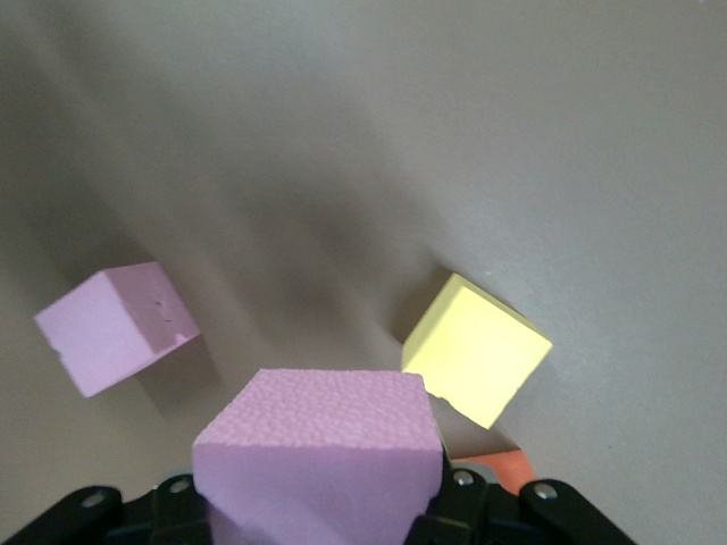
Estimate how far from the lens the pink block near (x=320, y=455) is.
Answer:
0.108 meters
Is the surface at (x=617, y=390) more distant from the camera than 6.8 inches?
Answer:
Yes
